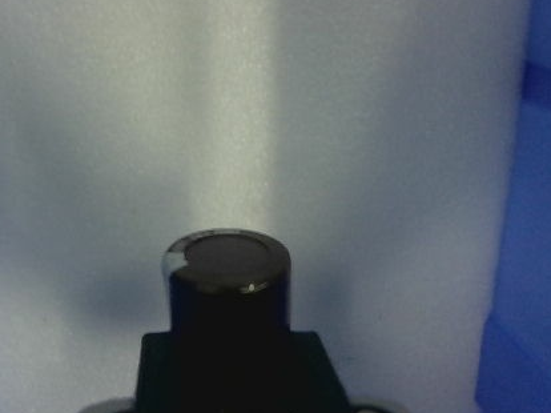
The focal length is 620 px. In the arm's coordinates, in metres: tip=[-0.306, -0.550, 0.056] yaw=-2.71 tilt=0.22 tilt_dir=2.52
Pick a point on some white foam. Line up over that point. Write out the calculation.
White foam: pixel (156, 48)
Where the gripper would land: (230, 370)
Gap right in the image ≈ -0.014 m
Gap up in the image ≈ 0.078 m
Image right, in the arm's axes = (cos(yaw), sin(yaw)) = (cos(-2.71), sin(-2.71)) = (-0.908, -0.418)
Image up, in the arm's axes = (-sin(yaw), cos(yaw)) = (0.418, -0.908)
Move = gap right × image right + gap up × image up = -0.014 × (-0.908, -0.418) + 0.078 × (0.418, -0.908) = (0.045, -0.065) m
Target = tip + move = (-0.306, -0.550) + (0.045, -0.065) = (-0.261, -0.615) m
Distance to move = √(0.045² + (-0.065)²) = 0.079 m
Lined up before moving (within 0.02 m)? 0.079 ≥ 0.02, so no
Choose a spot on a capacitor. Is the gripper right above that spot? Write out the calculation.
Capacitor: pixel (226, 309)
Where the gripper would land: (230, 370)
Gap right in the image ≈ -0.004 m
Gap up in the image ≈ 0.027 m
Image right, in the arm's axes = (cos(yaw), sin(yaw)) = (cos(-2.71), sin(-2.71)) = (-0.908, -0.418)
Image up, in the arm's axes = (-sin(yaw), cos(yaw)) = (0.418, -0.908)
Move = gap right × image right + gap up × image up = -0.004 × (-0.908, -0.418) + 0.027 × (0.418, -0.908) = (0.015, -0.023) m
Target = tip + move = (-0.306, -0.550) + (0.015, -0.023) = (-0.291, -0.573) m
Distance to move = √(0.015² + (-0.023)²) = 0.027 m
Lined up (within 0.02 m)? 0.027 ≥ 0.02, so no
